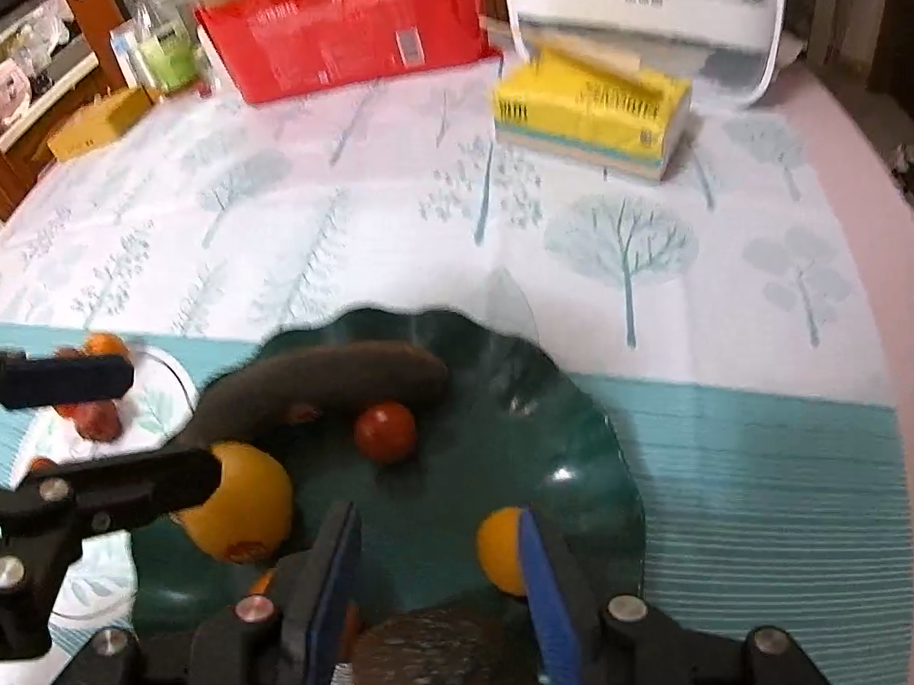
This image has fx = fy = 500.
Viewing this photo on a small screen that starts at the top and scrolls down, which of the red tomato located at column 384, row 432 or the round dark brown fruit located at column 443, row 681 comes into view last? The round dark brown fruit
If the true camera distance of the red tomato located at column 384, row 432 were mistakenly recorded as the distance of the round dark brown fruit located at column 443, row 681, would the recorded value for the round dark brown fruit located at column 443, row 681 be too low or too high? Too high
